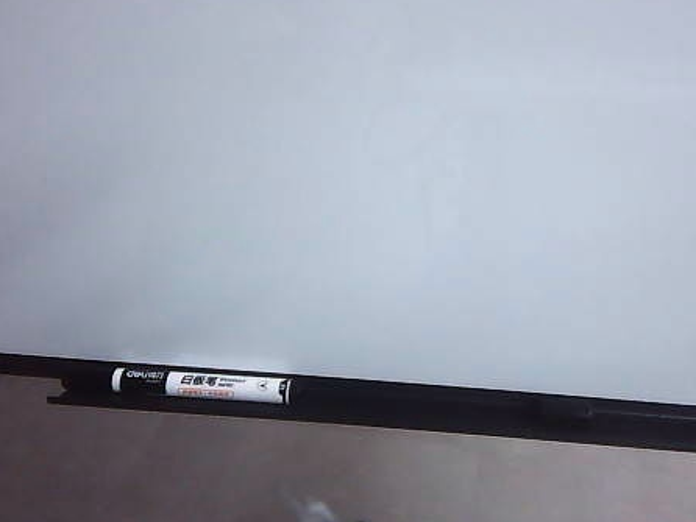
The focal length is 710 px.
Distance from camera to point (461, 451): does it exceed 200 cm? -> No.
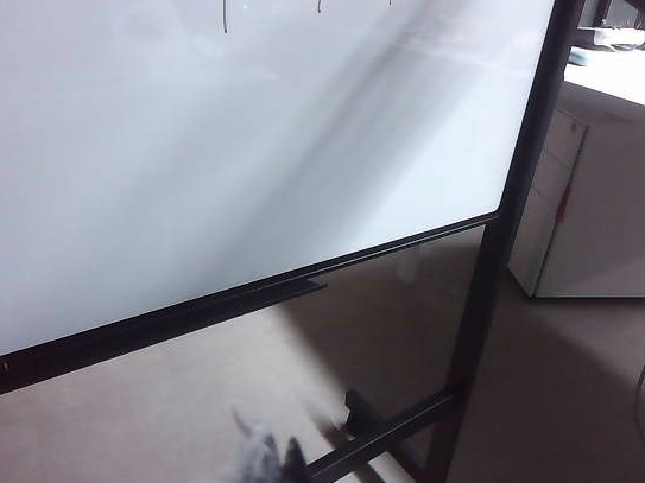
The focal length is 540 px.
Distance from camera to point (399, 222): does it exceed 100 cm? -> No.
